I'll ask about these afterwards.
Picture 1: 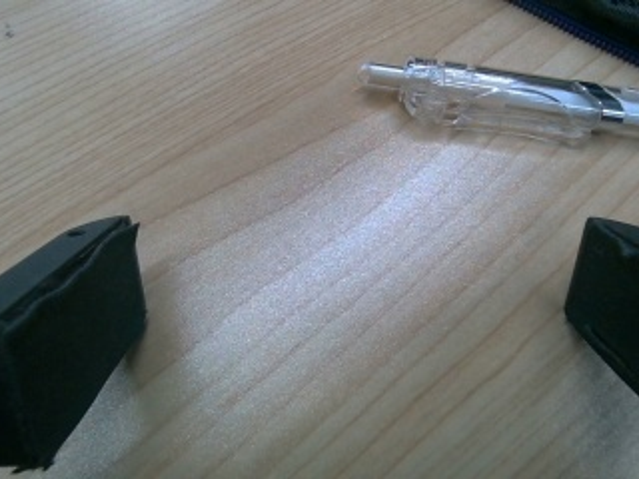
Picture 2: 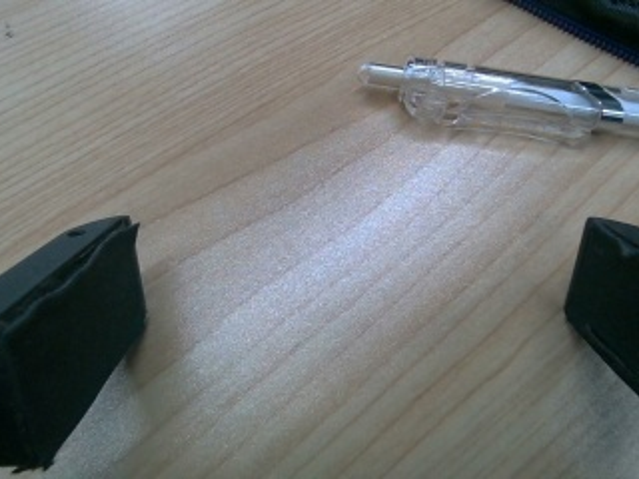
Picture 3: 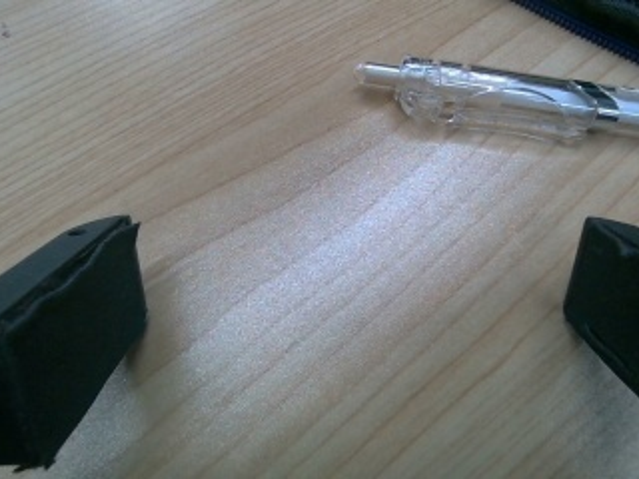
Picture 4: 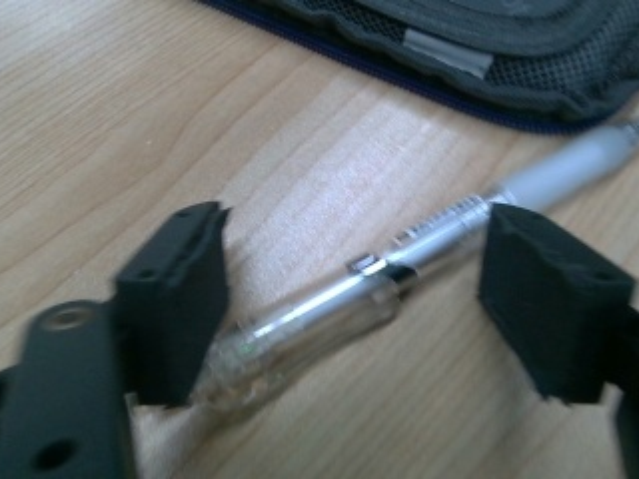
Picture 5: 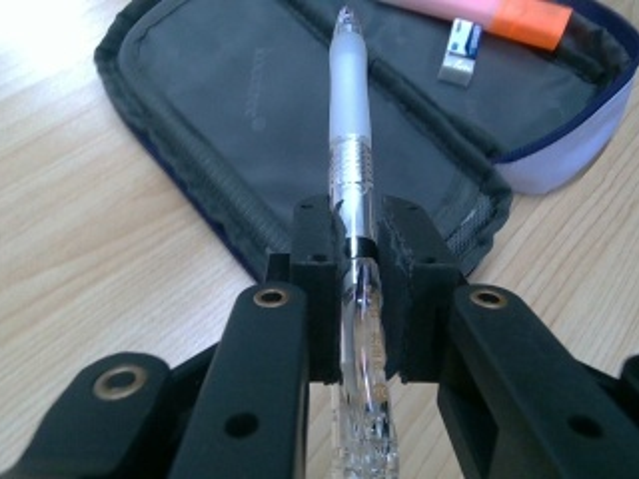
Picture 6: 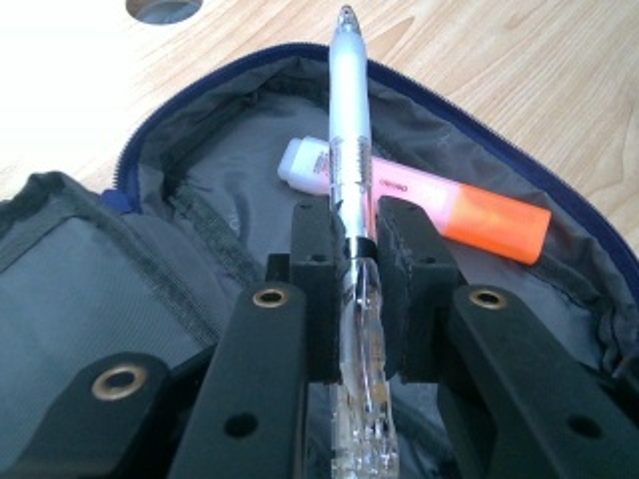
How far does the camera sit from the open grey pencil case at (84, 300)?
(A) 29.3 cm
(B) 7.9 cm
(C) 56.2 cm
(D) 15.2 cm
D
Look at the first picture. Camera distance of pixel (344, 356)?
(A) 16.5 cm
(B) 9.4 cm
B
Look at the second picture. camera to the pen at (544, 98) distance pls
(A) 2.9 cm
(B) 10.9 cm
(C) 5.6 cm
B
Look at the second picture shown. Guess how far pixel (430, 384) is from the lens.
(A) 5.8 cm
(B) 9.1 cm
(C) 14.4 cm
B
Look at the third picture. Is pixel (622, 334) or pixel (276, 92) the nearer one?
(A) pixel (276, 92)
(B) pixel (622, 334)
B
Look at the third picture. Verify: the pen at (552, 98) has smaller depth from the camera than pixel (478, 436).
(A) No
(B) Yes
A
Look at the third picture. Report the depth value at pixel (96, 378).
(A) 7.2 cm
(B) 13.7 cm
A
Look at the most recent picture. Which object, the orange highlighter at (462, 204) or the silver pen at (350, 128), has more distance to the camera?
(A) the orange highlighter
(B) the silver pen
A
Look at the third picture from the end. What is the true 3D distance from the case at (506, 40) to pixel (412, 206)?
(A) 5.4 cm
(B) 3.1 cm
A
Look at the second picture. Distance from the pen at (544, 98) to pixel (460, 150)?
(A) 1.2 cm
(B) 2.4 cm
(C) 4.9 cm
B
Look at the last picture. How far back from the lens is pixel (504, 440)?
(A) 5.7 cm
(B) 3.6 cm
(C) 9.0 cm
A
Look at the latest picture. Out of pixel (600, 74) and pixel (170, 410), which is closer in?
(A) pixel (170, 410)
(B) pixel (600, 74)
A
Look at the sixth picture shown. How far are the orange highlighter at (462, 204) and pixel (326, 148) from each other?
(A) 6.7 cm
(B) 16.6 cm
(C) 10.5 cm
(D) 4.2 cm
A
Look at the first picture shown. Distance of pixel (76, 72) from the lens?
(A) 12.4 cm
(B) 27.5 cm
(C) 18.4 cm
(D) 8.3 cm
A
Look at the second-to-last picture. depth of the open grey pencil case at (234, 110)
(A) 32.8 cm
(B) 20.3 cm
B
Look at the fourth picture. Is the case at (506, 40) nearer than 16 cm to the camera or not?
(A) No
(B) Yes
B
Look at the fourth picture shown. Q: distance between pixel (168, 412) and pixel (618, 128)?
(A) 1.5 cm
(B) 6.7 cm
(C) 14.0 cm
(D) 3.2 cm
C
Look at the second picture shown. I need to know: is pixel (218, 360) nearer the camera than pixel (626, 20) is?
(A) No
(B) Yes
B
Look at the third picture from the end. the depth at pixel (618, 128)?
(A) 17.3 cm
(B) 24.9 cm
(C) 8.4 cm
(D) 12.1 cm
D
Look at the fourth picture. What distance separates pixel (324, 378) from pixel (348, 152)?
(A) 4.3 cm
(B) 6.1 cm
B
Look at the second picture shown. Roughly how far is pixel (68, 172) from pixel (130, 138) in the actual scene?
1.7 cm
